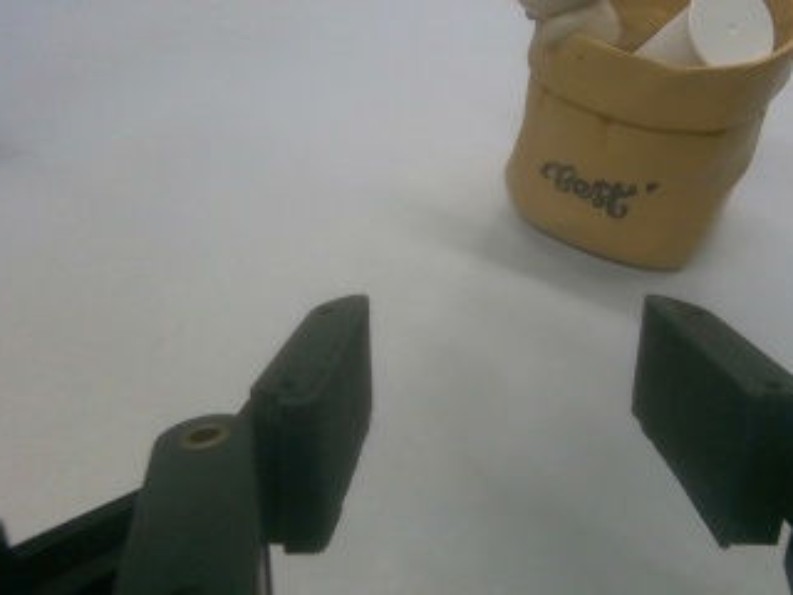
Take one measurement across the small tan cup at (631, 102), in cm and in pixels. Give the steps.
True size ~ 7.3 cm
Edges: (530, 64), (752, 149)
Size in the image = sqrt((752 - 530)**2 + (149 - 64)**2) = 238 px
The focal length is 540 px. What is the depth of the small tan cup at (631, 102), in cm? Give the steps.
Distance from the camera = focal length * true size / size in the image = 540 * 7.3 / 238 = 16.6 cm
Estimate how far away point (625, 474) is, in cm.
14.8
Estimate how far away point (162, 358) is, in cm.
18.2
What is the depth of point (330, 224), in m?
0.223
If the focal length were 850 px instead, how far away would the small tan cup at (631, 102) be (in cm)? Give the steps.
Distance from the camera = focal length * true size / size in the image = 850 * 7.3 / 238 = 26.1 cm
